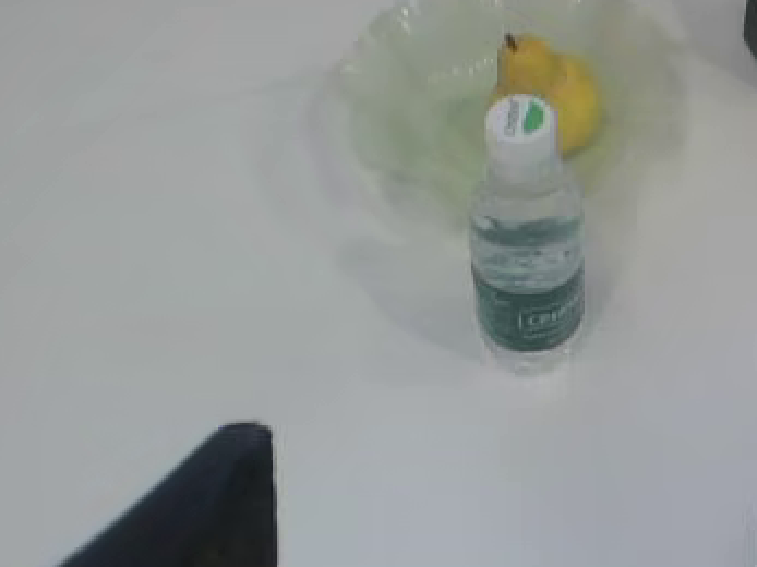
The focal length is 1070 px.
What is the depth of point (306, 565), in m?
0.545
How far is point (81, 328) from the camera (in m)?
0.647
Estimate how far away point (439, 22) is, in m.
0.755
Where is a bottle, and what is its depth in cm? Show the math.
Position in the image: (529, 206)
Edge pixels: (469, 235), (580, 231)
Span in the image = sqrt((580 - 469)^2 + (235 - 231)^2) = 111 px
Real span ≈ 5.5 cm
Distance = focal length * real span / span in the image = 1070 * 5.5 / 111 = 53.0 cm
